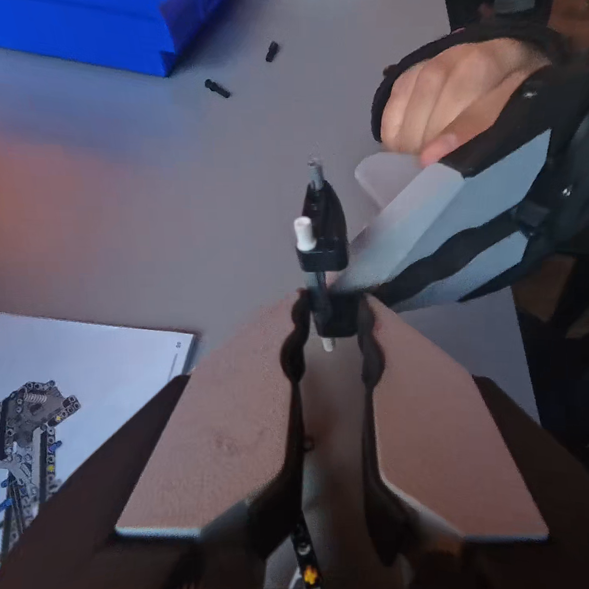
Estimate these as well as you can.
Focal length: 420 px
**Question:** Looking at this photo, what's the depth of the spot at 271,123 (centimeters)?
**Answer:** 38.1 centimeters

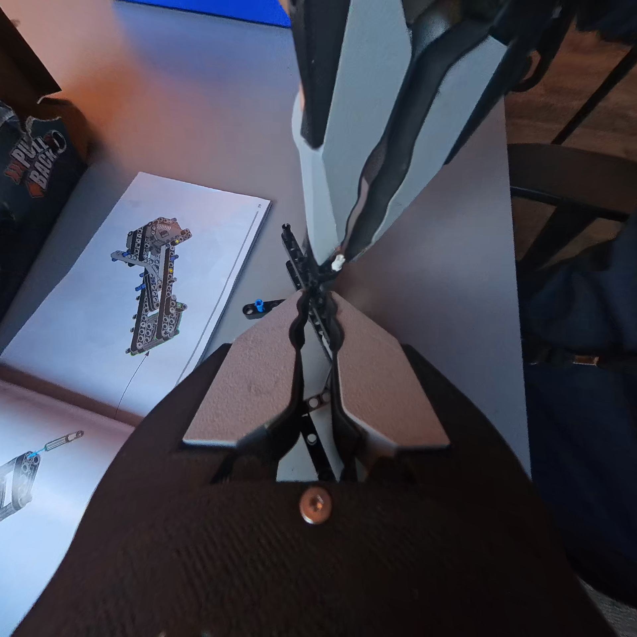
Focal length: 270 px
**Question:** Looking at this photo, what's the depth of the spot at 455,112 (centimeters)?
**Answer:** 10.4 centimeters

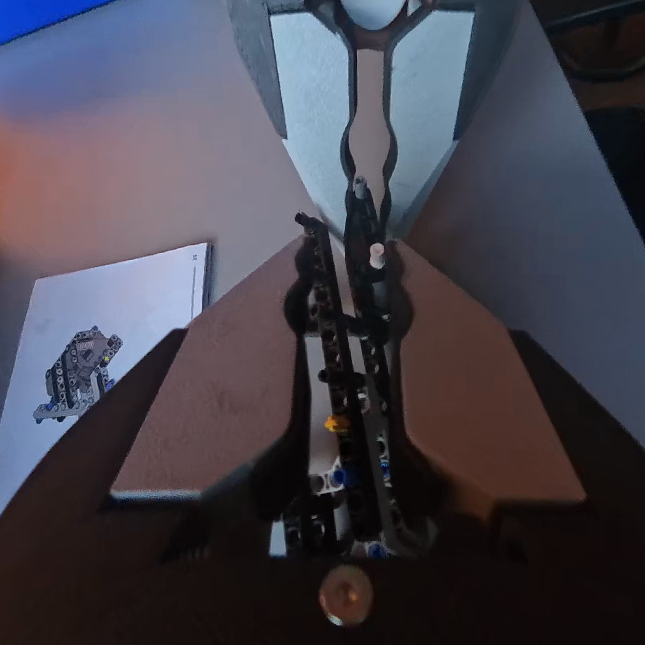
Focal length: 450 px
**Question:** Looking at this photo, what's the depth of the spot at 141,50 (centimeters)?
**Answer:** 34.3 centimeters

